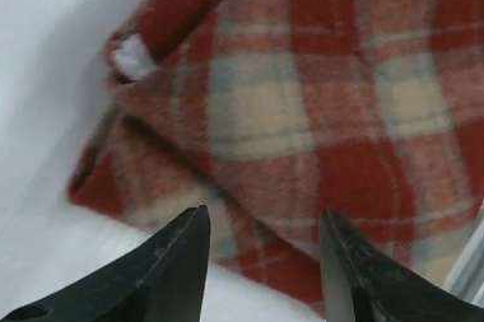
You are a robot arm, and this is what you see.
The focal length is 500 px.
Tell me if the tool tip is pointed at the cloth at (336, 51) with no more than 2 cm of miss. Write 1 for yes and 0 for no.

0

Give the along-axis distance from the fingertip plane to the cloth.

9.8 cm

